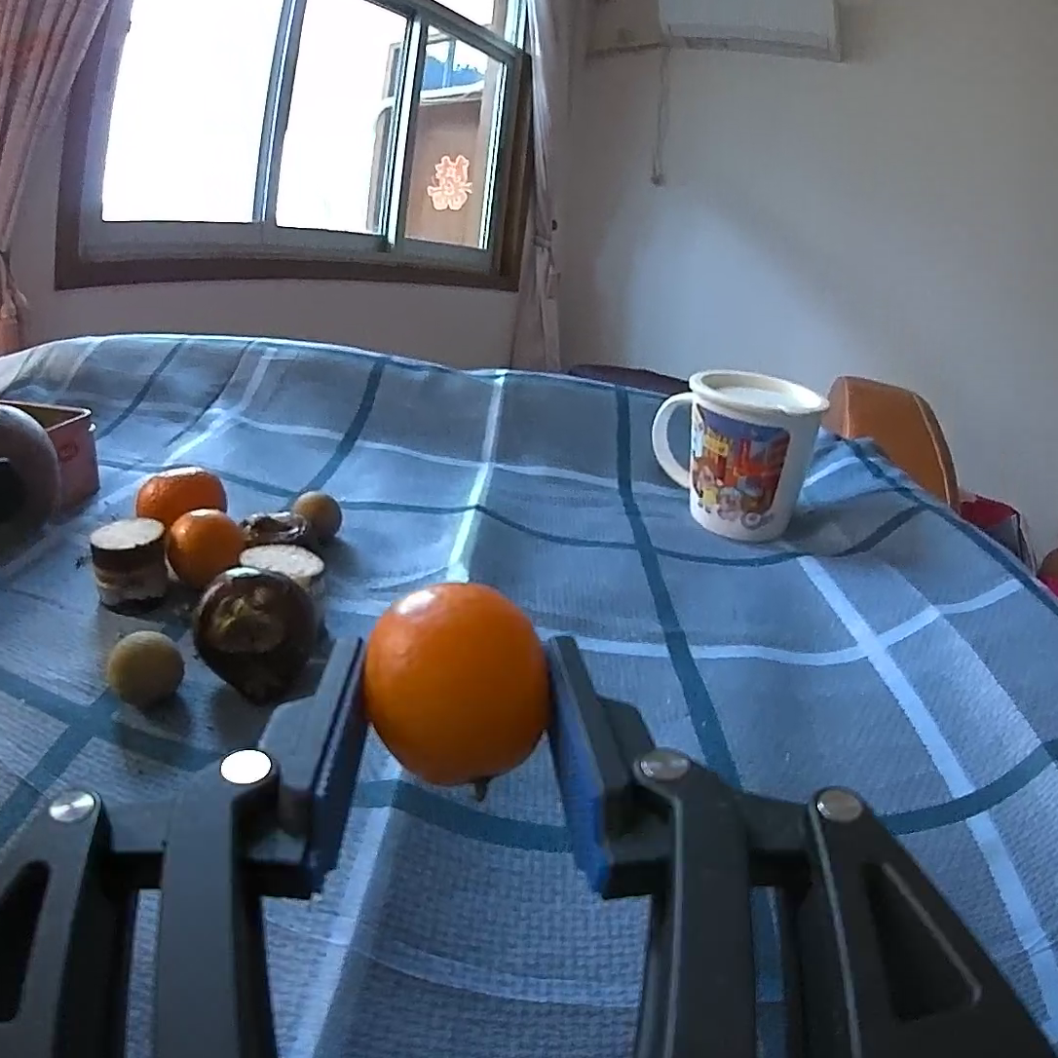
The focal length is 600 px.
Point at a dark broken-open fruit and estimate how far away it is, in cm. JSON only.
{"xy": [257, 632], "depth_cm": 17.8}
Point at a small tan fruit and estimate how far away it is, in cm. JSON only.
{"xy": [146, 666], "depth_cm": 16.7}
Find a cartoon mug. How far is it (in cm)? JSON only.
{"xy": [745, 458], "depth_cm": 33.4}
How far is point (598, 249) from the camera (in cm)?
248.1
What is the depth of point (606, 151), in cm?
231.0
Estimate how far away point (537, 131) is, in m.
2.10
